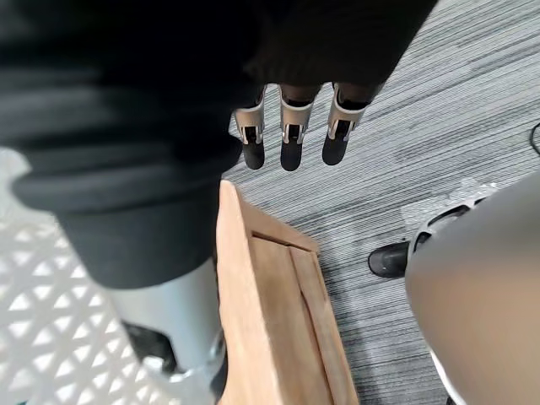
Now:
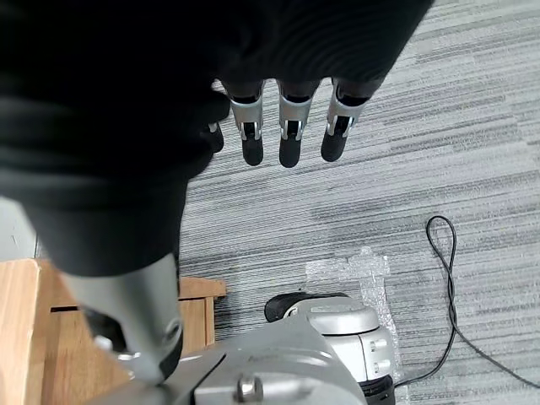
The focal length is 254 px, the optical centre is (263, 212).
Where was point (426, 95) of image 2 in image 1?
[499, 7]
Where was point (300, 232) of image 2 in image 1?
[387, 178]
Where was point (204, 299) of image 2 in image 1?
[311, 253]
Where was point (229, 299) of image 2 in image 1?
[324, 257]
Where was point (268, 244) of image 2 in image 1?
[354, 197]
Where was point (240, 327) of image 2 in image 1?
[342, 282]
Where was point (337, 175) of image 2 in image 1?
[416, 111]
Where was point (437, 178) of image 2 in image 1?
[533, 90]
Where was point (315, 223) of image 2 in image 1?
[402, 165]
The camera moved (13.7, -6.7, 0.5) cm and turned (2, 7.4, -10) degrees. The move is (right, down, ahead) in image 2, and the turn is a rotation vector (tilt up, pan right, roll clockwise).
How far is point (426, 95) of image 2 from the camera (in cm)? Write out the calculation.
Match in image 1: (499, 7)
Lens distortion: too large to triangulate
Estimated depth ≈ 70.0 cm
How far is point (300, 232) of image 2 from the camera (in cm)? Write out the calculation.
Match in image 1: (387, 178)
Lens distortion: small
Corrected for the turn = (387, 178) rotated by (-2, -7.4, 10) degrees = (351, 207)
Shift in x = 351 − 300 = 51 px
Pixels from centre = 351 − 263 = 88 px
Depth = (focal length × move right − pixels from centre × move ahead) ÷ shift = (254 × 13.7 − 88 × 0.5) ÷ 51 = (3479.8 − 44) ÷ 51 = 3435.8 ÷ 51 = 67.4 cm
